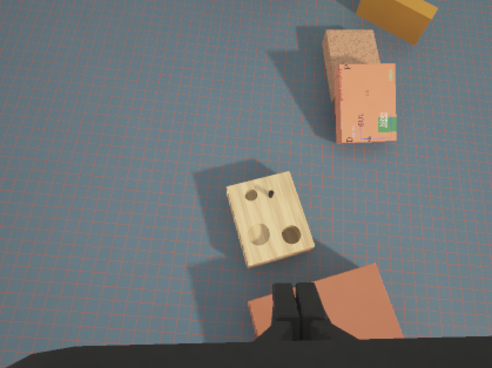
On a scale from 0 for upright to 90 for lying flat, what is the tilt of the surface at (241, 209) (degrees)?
89°

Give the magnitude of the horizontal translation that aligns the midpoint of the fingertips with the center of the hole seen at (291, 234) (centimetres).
7.6 cm

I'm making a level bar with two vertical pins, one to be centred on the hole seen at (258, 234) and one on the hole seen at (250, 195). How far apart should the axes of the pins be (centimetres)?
3.8 cm

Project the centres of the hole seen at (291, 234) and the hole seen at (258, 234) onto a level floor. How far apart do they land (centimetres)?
3.0 cm

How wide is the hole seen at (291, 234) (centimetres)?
1.8 cm

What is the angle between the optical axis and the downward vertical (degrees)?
20°

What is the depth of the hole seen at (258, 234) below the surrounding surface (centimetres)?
0.5 cm

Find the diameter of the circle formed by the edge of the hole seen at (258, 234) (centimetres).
2.1 cm

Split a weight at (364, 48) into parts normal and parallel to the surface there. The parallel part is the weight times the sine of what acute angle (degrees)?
0°

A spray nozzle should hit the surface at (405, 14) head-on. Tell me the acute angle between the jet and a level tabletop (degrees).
1°

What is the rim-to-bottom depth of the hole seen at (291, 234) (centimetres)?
2.1 cm

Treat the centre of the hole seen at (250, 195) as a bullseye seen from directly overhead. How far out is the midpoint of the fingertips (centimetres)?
10.8 cm

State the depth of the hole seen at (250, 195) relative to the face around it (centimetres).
0.9 cm

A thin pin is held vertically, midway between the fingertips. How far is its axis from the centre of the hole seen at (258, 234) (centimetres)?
7.0 cm

